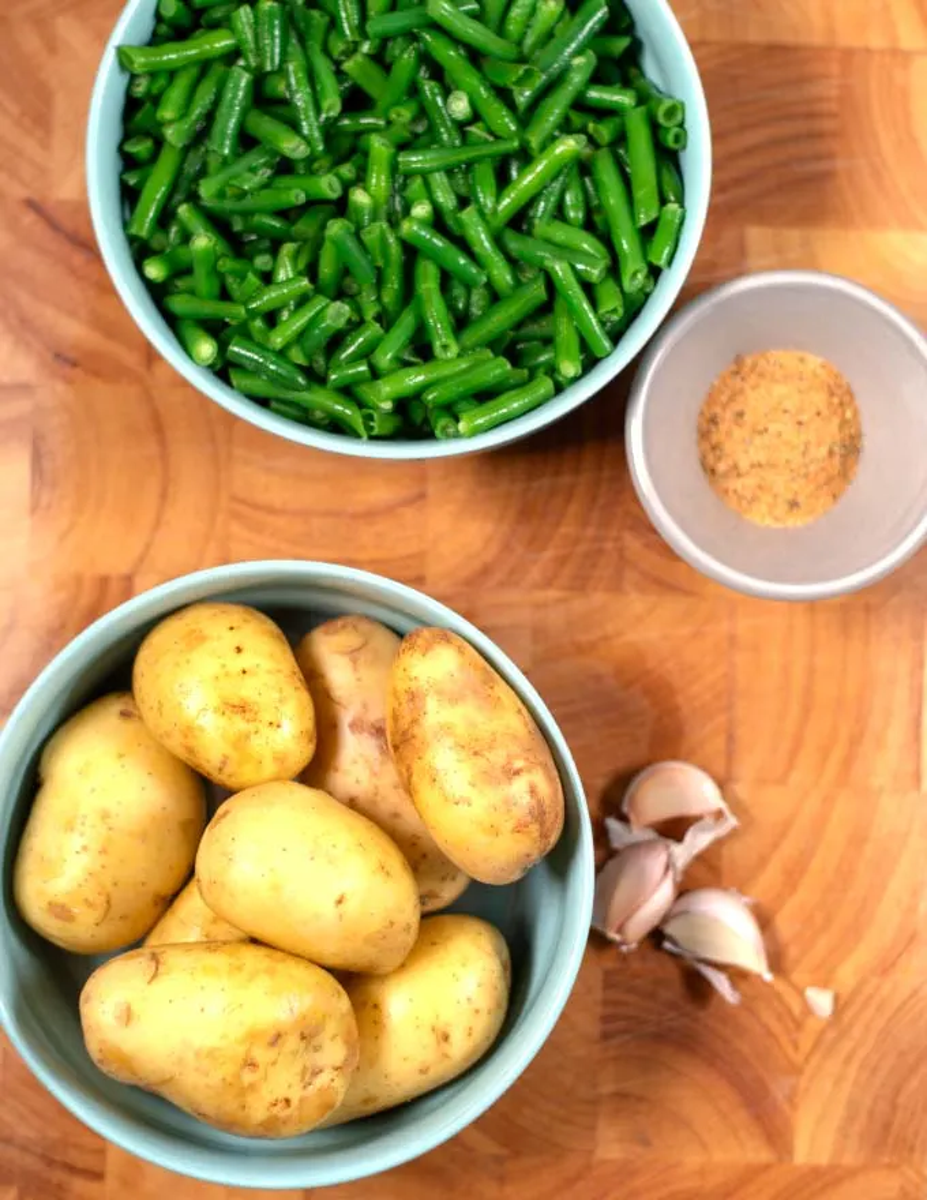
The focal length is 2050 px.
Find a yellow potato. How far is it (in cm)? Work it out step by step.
Location: (364, 745)
Endpoints: (323, 625), (430, 911)
Span in pixels = sqrt((430 - 323)^2 + (911 - 625)^2) = 305 px
Actual span ≈ 8.8 cm
Depth = focal length * actual span / span in pixels = 2050 * 8.8 / 305 = 59.1 cm
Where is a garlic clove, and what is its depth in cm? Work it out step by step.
Location: (634, 892)
Endpoints: (611, 940), (659, 840)
Span in pixels = sqrt((659 - 611)^2 + (940 - 840)^2) = 111 px
Actual span ≈ 3.4 cm
Depth = focal length * actual span / span in pixels = 2050 * 3.4 / 111 = 62.8 cm
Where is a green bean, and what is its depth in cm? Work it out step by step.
Location: (619, 220)
Endpoints: (600, 150), (638, 291)
Span in pixels = sqrt((638 - 600)^2 + (291 - 150)^2) = 146 px
Actual span ≈ 4.2 cm
Depth = focal length * actual span / span in pixels = 2050 * 4.2 / 146 = 59.0 cm
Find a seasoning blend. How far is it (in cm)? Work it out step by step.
Location: (780, 437)
Endpoints: (780, 351), (780, 527)
Span in pixels = 527 - 351 = 176 px
Actual span ≈ 5.5 cm
Depth = focal length * actual span / span in pixels = 2050 * 5.5 / 176 = 64.1 cm
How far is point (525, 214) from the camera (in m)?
0.61
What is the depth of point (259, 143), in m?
0.61
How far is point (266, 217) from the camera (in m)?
0.60
